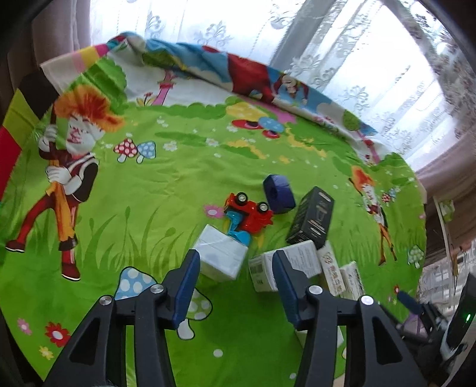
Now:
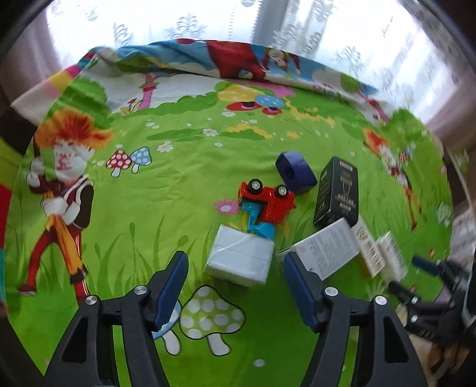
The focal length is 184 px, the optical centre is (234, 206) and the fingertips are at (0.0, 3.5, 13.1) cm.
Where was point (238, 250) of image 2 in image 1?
[218, 248]
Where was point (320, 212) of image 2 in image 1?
[293, 231]
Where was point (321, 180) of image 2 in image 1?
[300, 204]
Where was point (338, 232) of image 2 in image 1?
[304, 251]
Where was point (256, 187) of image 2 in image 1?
[242, 200]
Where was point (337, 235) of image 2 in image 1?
[303, 253]
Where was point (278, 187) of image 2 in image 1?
[260, 203]
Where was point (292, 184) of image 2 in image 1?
[274, 204]
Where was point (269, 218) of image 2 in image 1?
[248, 228]
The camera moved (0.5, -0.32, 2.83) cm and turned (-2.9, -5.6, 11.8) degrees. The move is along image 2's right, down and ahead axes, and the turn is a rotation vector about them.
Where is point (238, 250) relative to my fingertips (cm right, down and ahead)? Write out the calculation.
Same point in image 1: (218, 248)
Lens distortion: small
With the camera's turn undone = (218, 248) rotated by (2.9, 5.6, -11.8) degrees = (244, 239)
Shift in y = 239 − 250 = -11 px
Pixels from centre = 239 − 206 = 33 px
Depth = (focal length × move down − pixels from centre × move ahead) ÷ shift = (184 × (-0.32) − 33 × 2.83) ÷ (-11) = (-58.88 − 93.39) ÷ (-11) = -152.27 ÷ (-11) = 13.8 cm
Right of the camera = (x − centre x) × depth ÷ focal length = (238 − 234) × 13.8 ÷ 184 = 0.3 cm
Down from the camera = (y − centre y) × depth ÷ focal length = (250 − 206) × 13.8 ÷ 184 = 3.3 cm
Offset = (right, down, depth) − fingertips = (0.3, 3.3, 13.8) − (0.0, 3.5, 13.1) = (0.3, -0.2, 0.7) cm
If I closed now, would that point be between the fingertips? maybe
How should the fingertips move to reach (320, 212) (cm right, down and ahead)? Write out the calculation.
Same point in image 1: (293, 231)
Lens distortion: small
With the camera's turn undone = (293, 231) rotated by (2.9, 5.6, -11.8) degrees = (316, 208)
Shift in x = 316 − 320 = -4 px, too small to triangulate
Depth ≈ 18.3 cm
Right of the camera ≈ 9.3 cm
Down from the camera ≈ 0.7 cm
Offset = (right, down, depth) − fingertips = (9.3, 0.7, 18.3) − (0.0, 3.5, 13.1) = (9.3, -2.8, 5.2) cm
If I closed now, would that point be between the fingertips? no
